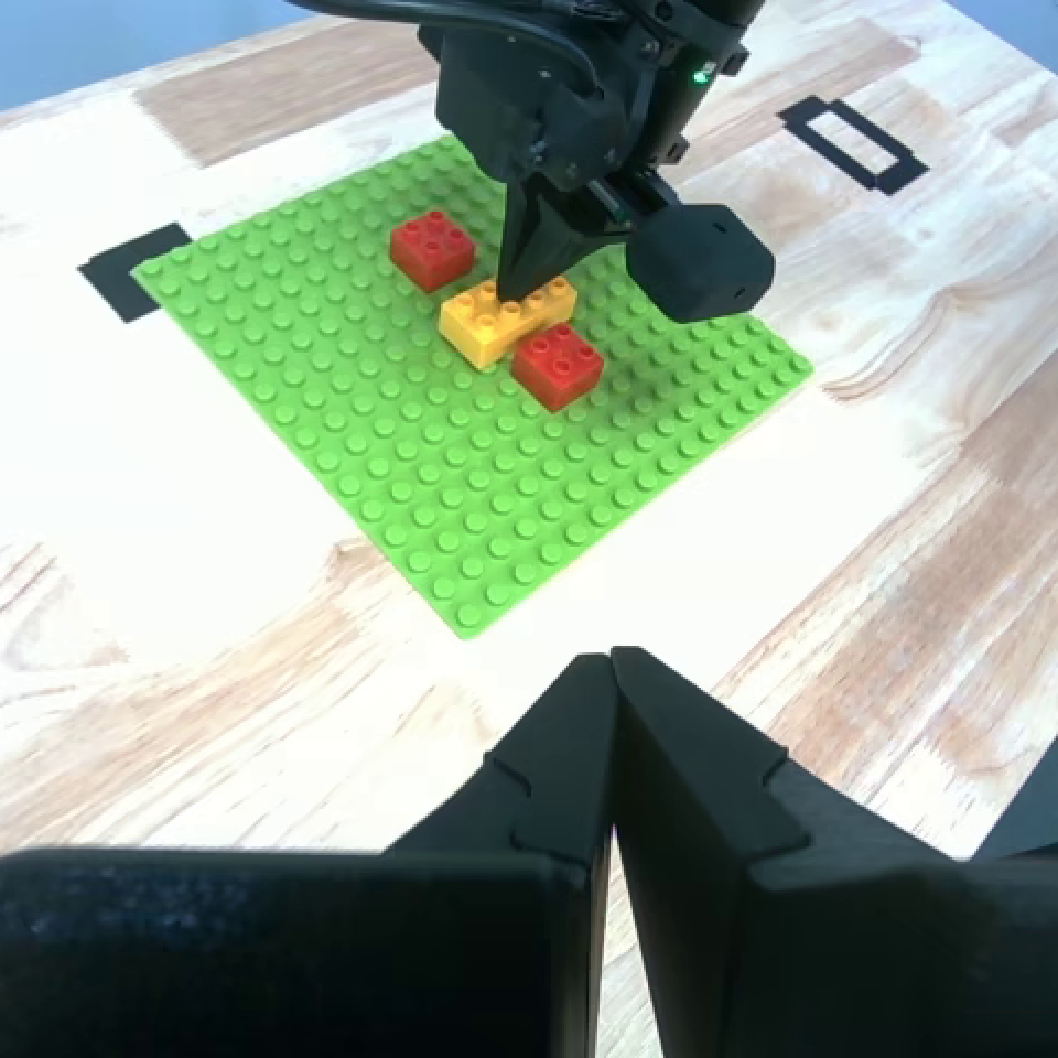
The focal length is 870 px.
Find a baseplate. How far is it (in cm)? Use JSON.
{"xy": [481, 490], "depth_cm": 39.4}
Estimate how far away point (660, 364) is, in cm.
45.3
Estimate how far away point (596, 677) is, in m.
0.094
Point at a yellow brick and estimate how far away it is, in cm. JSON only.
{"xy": [481, 329], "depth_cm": 41.3}
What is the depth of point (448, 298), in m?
0.451
